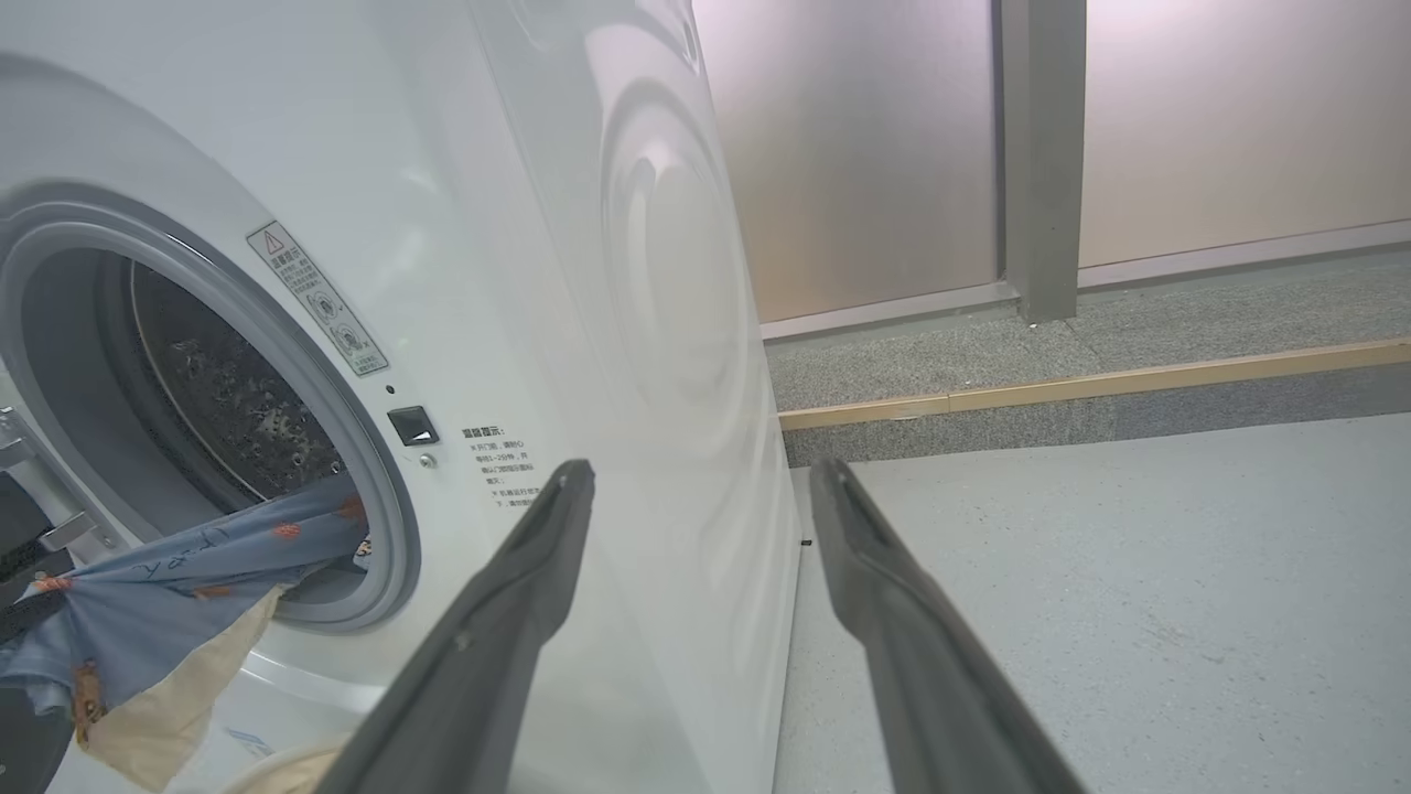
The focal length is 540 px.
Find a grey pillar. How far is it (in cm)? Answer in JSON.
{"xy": [1026, 103], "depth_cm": 87.0}
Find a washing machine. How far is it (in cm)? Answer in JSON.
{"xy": [375, 255], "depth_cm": 22.7}
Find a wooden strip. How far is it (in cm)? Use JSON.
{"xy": [928, 404], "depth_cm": 90.3}
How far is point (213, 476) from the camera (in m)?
0.479
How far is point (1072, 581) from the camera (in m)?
0.648
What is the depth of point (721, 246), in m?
0.539
